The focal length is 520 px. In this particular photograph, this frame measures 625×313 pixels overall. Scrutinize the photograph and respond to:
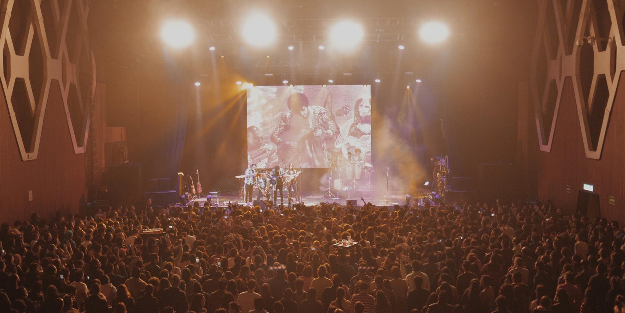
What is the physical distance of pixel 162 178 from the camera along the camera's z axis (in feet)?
68.3

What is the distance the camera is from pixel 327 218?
1262cm

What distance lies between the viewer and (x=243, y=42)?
66.6ft

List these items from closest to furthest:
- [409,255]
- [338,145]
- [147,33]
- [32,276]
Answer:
1. [32,276]
2. [409,255]
3. [147,33]
4. [338,145]

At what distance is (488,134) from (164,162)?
1303cm

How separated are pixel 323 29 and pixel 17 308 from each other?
1348 centimetres

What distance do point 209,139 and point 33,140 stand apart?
1164cm

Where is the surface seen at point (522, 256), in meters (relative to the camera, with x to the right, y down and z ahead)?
(3.38, 1.60, 8.42)

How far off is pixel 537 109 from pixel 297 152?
10890 millimetres

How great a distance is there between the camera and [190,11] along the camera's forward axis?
54.4 ft

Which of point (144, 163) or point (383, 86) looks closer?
point (144, 163)

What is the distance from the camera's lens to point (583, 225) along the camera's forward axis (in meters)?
11.7

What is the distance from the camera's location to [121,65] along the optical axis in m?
18.5

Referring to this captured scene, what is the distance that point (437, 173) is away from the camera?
21938 mm

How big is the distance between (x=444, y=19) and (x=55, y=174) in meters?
13.1

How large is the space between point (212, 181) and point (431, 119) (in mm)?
11357

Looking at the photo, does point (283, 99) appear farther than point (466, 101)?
Yes

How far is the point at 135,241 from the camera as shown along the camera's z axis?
32.1ft

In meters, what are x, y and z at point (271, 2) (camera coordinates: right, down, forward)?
(-1.29, -4.82, 16.44)

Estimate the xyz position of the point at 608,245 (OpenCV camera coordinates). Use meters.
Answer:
(5.35, 1.60, 9.45)

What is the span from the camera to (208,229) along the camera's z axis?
1120 cm

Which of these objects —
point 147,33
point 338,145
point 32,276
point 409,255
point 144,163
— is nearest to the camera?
point 32,276

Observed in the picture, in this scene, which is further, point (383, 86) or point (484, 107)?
point (383, 86)
